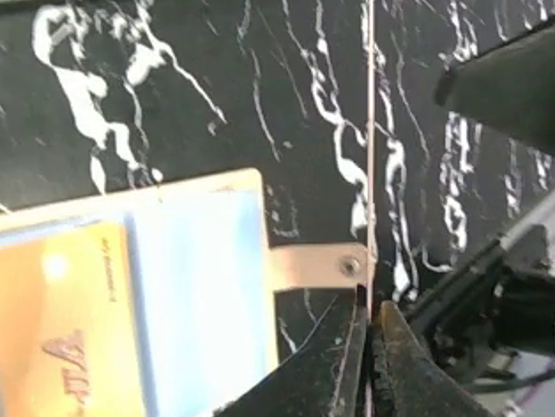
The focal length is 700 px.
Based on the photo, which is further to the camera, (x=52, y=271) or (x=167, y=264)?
(x=167, y=264)

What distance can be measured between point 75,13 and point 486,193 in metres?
0.347

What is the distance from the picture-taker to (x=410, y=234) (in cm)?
43.8

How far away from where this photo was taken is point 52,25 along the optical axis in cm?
25.5

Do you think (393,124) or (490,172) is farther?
(490,172)

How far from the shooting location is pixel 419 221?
44.4 cm

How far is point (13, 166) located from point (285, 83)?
0.462 feet

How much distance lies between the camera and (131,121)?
0.924ft

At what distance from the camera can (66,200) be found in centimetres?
26.4

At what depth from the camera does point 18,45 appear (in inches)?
9.75

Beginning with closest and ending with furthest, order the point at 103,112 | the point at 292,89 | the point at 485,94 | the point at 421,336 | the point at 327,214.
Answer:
1. the point at 485,94
2. the point at 103,112
3. the point at 292,89
4. the point at 327,214
5. the point at 421,336

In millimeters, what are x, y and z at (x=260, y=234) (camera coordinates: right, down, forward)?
(-7, 12, 321)

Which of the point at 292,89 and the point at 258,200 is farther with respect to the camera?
the point at 292,89

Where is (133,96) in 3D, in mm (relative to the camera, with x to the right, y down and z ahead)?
(-55, -44, 282)

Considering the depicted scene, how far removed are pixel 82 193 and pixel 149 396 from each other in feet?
0.277

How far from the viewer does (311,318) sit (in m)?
0.371

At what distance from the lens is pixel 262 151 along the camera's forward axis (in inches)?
13.20

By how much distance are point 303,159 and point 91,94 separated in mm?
122

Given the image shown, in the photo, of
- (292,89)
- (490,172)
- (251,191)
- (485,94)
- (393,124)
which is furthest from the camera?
(490,172)

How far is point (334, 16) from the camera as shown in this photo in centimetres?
36.9

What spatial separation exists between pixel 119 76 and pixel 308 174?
0.118 m

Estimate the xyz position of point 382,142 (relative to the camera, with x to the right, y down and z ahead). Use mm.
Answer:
(63, -39, 407)

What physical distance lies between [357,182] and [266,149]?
0.252 feet
